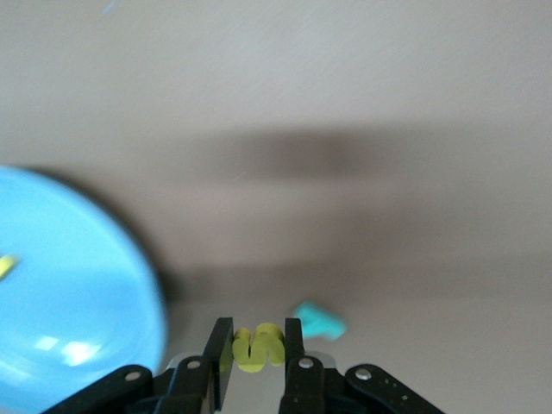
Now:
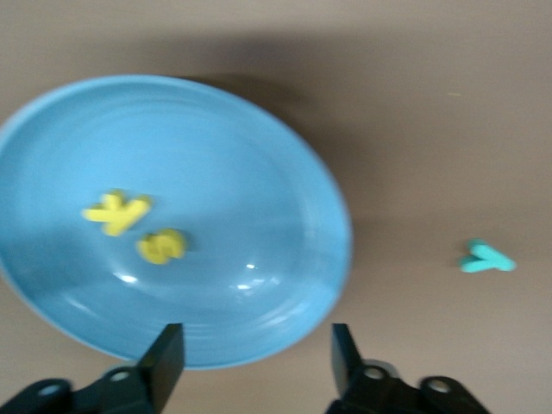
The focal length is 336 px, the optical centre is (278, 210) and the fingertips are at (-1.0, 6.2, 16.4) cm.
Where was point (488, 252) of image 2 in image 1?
[318, 314]
